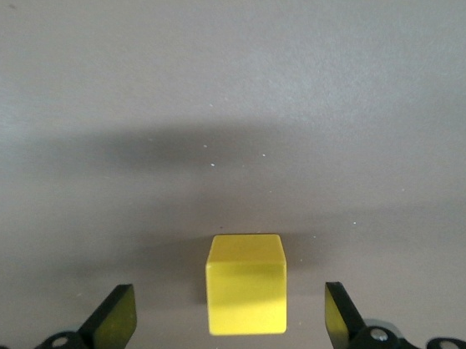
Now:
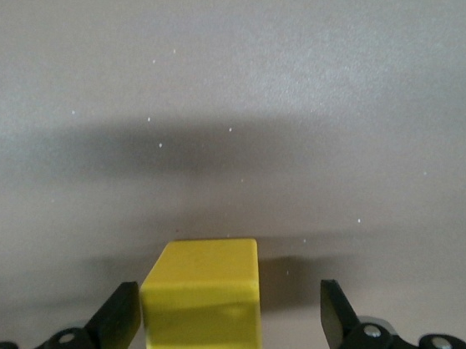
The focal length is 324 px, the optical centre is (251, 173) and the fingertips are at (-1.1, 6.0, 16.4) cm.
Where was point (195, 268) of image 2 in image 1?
[240, 253]
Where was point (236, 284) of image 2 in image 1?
[271, 263]
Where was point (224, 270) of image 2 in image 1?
[260, 252]
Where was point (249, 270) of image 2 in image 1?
[278, 255]
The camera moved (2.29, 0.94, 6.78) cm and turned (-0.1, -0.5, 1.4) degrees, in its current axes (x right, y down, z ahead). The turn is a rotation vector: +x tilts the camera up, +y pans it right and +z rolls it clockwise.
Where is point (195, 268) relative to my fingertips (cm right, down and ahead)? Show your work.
In image 1: (240, 253)
Lens distortion: small
Without the rotation = (240, 253) rotated by (0.1, 0.5, -1.4) degrees = (245, 253)
Parallax in x = 245 - 195 = 50 px
Pixels from centre = 245 - 251 = -6 px
Depth = (focal length * move right - pixels from centre * move ahead) / parallax = (324 * 2.29 - (-6) * 6.78) / 50 = (741.96 - (-40.68)) / 50 = 782.64 / 50 = 15.7 cm
Right of the camera = (x - centre x) * depth / focal length = (195 - 251) * 15.7 / 324 = -2.7 cm
Down from the camera = (y - centre y) * depth / focal length = (268 - 173) * 15.7 / 324 = 4.6 cm
Offset = (right, down, depth) - fingertips = (-2.7, 4.6, 15.7) - (-1.1, 6.0, 16.4) = (-1.6, -1.4, -0.7) cm
Would closing now pinch that exact spot? maybe
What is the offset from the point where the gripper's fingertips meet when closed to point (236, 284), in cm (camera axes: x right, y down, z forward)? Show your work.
In image 1: (271, 263)
Lens distortion: small
Without the rotation = (271, 263) rotated by (0.1, 0.5, -1.4) degrees = (276, 262)
Parallax in x = 276 - 236 = 40 px
Pixels from centre = 276 - 251 = 25 px
Depth = (focal length * move right - pixels from centre * move ahead) / parallax = (324 * 2.29 - 25 * 6.78) / 40 = (741.96 - 169.5) / 40 = 572.46 / 40 = 14.3 cm
Right of the camera = (x - centre x) * depth / focal length = (236 - 251) * 14.3 / 324 = -0.7 cm
Down from the camera = (y - centre y) * depth / focal length = (284 - 173) * 14.3 / 324 = 4.9 cm
Offset = (right, down, depth) - fingertips = (-0.7, 4.9, 14.3) - (-1.1, 6.0, 16.4) = (0.4, -1.1, -2.1) cm
Would closing now pinch that exact spot? maybe
